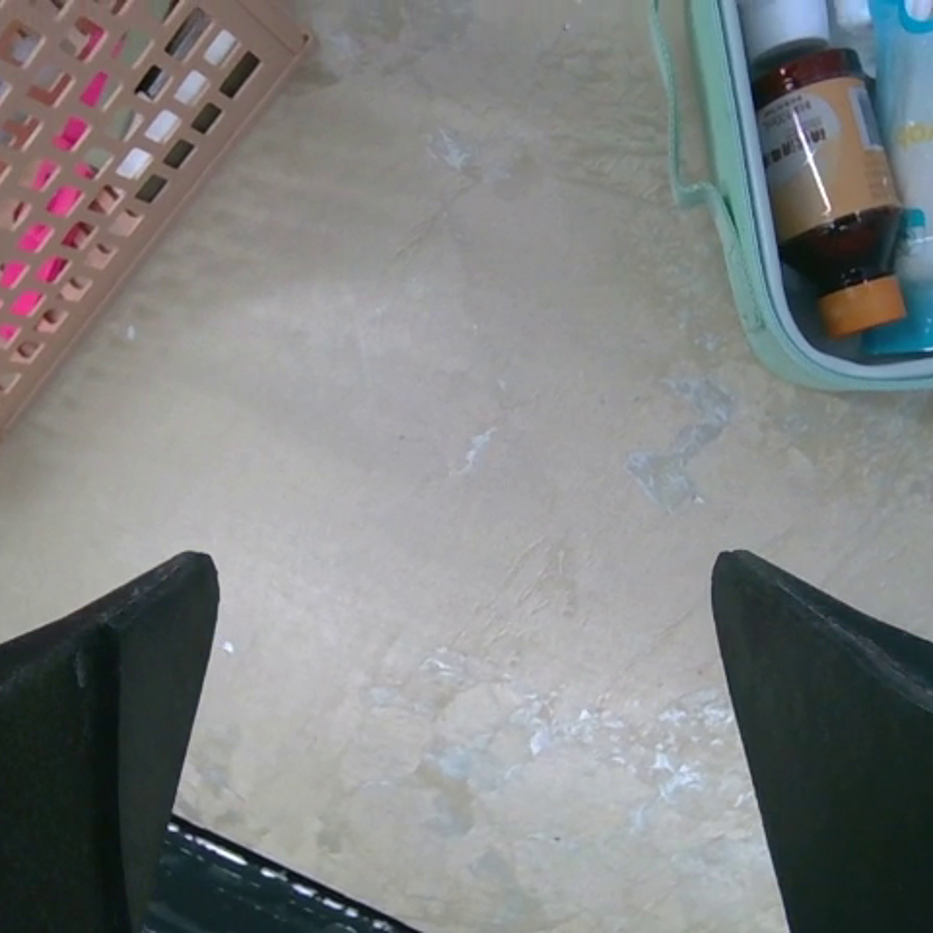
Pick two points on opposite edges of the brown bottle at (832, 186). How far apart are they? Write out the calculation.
Real size ≈ 9.9 cm
Endpoints: (808, 54), (859, 331)
Size in the image = √((859 − 808)² + (331 − 54)²) = 282 px
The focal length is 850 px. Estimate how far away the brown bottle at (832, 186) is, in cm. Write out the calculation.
Depth = focal length × real size / size in the image = 850 × 9.9 / 282 = 29.8 cm
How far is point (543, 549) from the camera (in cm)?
38.0
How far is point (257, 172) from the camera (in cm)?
40.1
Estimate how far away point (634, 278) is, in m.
0.363
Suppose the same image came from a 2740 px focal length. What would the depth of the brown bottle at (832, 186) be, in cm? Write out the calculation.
Depth = focal length × real size / size in the image = 2740 × 9.9 / 282 = 96.2 cm
